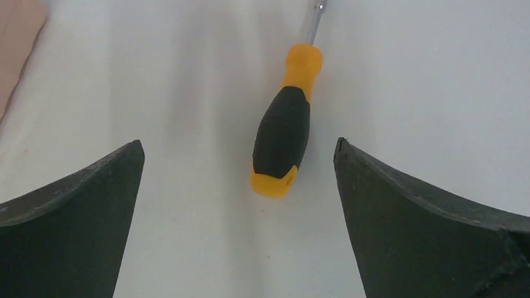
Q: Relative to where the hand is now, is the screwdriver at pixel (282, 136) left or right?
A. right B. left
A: A
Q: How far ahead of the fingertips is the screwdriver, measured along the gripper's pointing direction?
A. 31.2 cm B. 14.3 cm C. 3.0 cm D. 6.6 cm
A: C
